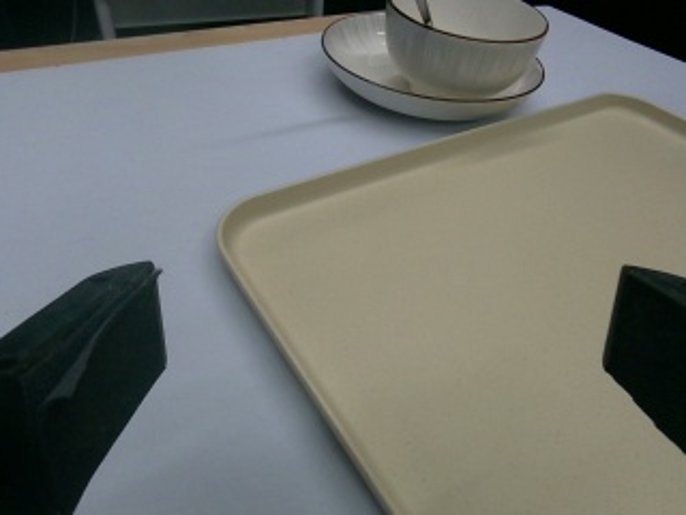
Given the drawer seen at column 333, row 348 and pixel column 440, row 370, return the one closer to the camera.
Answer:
I can't see the drawer here.
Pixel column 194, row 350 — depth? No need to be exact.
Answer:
Roughly 194 millimetres
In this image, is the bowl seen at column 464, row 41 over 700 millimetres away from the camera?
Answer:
No
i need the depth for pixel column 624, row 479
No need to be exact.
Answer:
Roughly 172 millimetres
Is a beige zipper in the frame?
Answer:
No
